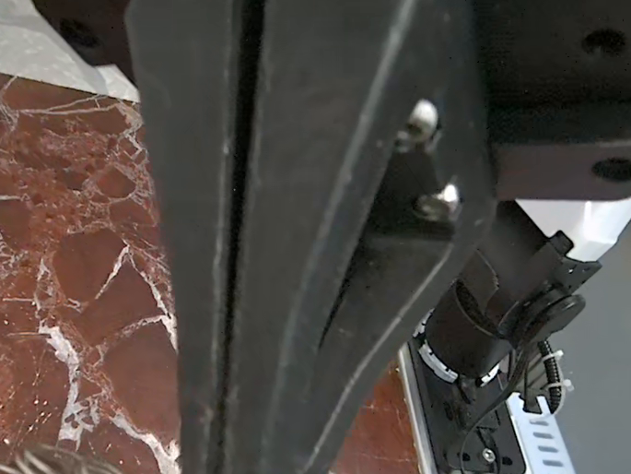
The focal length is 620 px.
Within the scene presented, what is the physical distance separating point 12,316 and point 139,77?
1.221 ft

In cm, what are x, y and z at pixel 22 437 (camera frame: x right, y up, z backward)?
(-18.1, -11.5, -35.5)

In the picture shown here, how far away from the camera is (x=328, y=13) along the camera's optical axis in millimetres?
81

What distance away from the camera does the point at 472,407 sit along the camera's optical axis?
0.476 meters

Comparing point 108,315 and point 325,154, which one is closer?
point 325,154

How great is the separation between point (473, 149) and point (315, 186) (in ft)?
0.136

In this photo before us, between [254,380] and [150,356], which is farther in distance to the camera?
[150,356]

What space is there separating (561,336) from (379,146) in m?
0.556

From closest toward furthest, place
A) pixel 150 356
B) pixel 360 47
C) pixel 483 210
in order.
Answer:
pixel 360 47, pixel 483 210, pixel 150 356

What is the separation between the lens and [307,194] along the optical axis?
0.080 meters

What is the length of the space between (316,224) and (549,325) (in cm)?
37.0

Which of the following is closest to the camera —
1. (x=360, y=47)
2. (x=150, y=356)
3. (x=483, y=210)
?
(x=360, y=47)

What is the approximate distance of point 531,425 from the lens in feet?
1.650

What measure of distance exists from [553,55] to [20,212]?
45.5cm

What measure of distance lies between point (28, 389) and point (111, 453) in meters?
0.068

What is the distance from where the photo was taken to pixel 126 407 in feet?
1.292

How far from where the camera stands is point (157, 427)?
0.392m

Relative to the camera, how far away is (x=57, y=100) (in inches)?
22.68

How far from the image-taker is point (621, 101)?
112mm

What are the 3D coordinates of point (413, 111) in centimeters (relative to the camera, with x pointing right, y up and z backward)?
(1.3, 1.5, -8.7)

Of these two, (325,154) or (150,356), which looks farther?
(150,356)

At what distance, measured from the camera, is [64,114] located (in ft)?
1.848

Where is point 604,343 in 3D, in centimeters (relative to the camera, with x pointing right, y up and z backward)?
(26.5, -9.6, -60.2)
